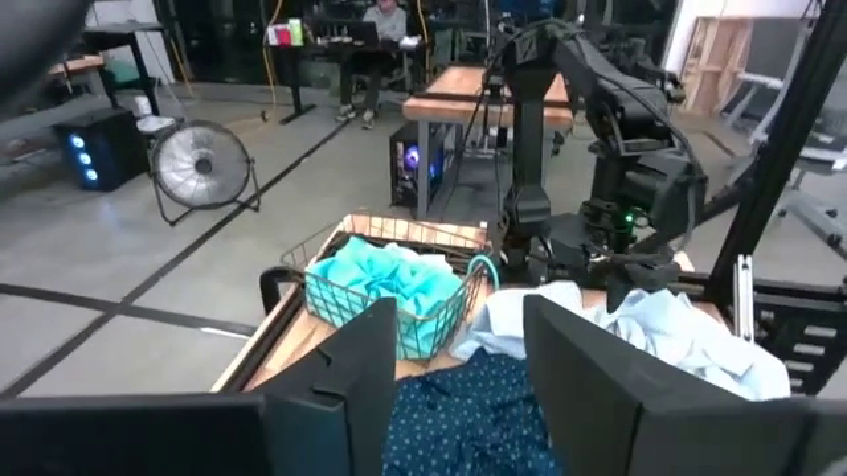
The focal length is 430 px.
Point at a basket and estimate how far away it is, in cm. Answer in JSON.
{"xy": [336, 303], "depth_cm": 68.1}
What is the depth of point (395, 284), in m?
0.672
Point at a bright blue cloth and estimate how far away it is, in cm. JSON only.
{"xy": [368, 270], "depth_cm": 70.3}
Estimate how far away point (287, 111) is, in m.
5.012
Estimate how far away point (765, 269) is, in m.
2.375
